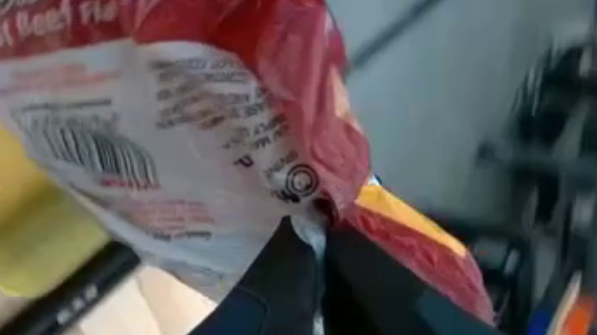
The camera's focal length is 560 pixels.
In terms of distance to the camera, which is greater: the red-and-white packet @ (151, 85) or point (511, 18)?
Point (511, 18)
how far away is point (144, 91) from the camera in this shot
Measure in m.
Approximately 0.11 m
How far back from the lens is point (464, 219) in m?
Approximately 3.27 m
